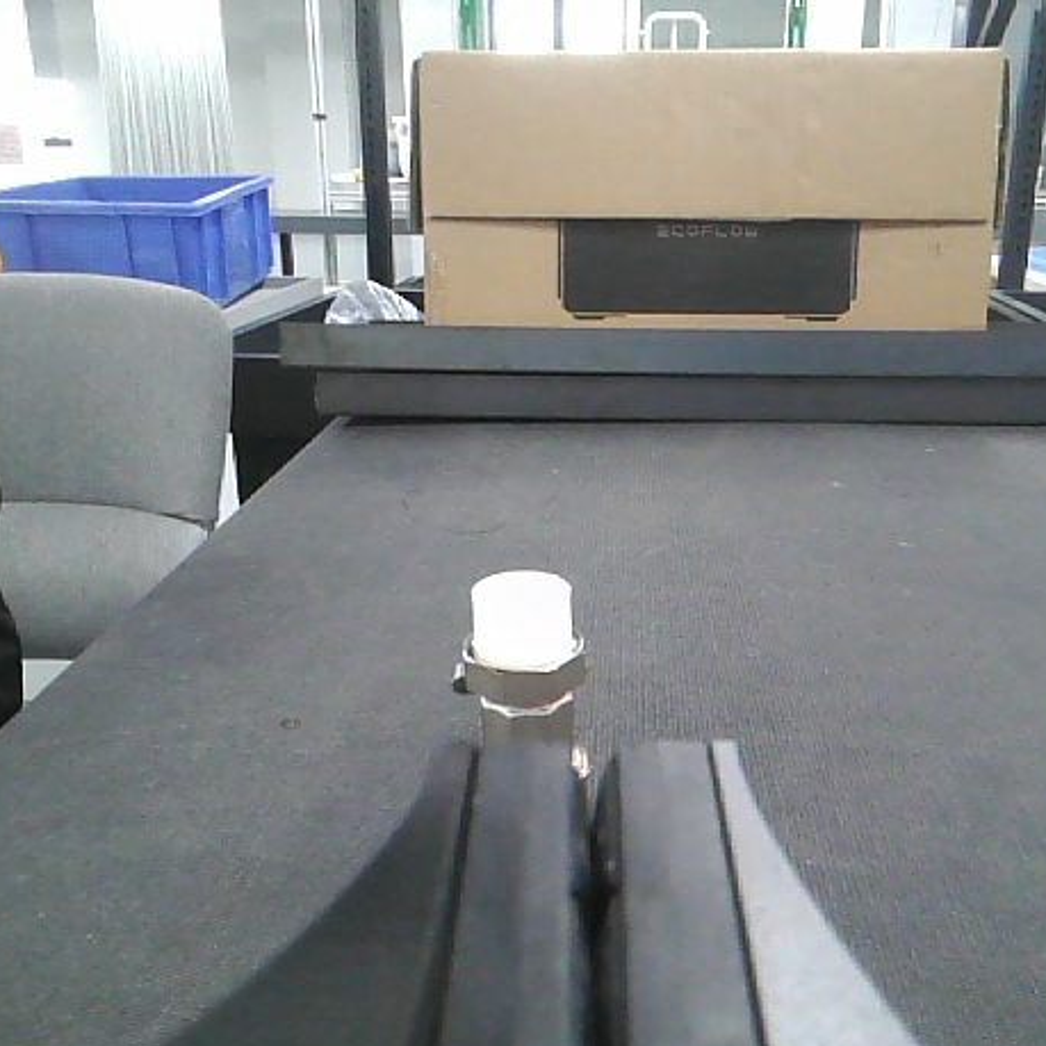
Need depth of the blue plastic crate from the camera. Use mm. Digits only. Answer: 1363
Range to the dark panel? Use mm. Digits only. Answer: 877
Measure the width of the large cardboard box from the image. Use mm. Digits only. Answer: 206
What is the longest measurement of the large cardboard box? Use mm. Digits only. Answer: 452
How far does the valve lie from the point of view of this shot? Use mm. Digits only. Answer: 356
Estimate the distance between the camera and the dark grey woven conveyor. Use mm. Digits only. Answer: 550
